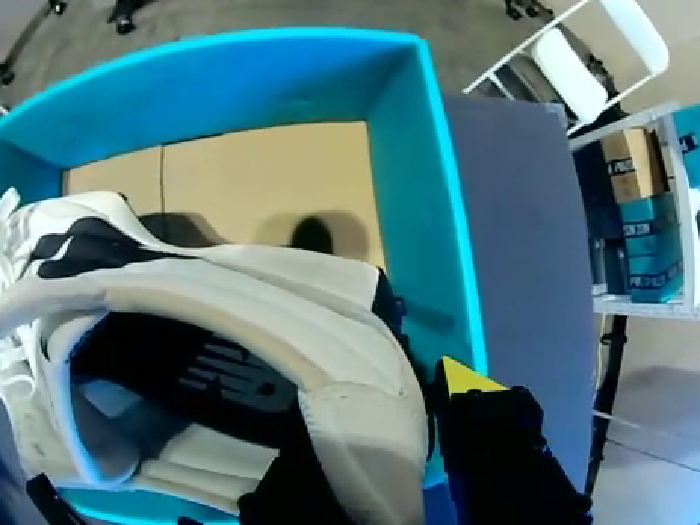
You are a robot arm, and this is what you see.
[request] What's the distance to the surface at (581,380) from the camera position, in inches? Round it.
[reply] The camera is 15 inches from the surface at (581,380).
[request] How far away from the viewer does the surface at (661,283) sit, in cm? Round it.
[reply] About 77 centimeters.
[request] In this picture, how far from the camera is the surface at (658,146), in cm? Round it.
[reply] Estimated at 74 centimeters.
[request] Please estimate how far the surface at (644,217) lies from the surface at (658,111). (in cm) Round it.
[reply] That's roughly 42 centimeters.
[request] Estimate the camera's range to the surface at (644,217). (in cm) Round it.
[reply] Its depth is about 79 centimeters.
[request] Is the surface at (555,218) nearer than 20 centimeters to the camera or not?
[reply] No.
